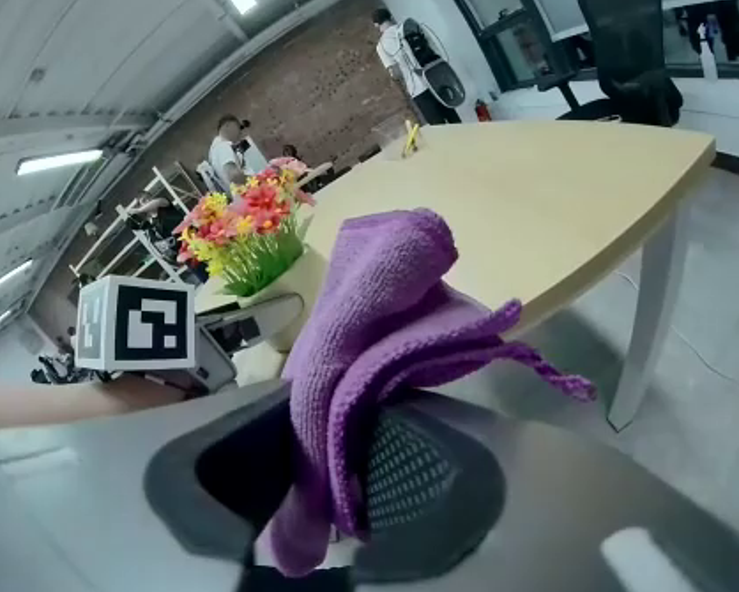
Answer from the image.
Question: Which one is deeper in the image, point [276, 205] or the purple cloth at pixel [379, 304]? Return JSON.
Answer: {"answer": "point [276, 205]"}

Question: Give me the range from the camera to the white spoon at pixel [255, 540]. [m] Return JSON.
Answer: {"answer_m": null}

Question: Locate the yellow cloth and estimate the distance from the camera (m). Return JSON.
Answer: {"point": null, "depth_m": null}

Question: How far away does point [119, 230] sit from the point where this was shot, in m? Return JSON.
Answer: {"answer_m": 3.21}

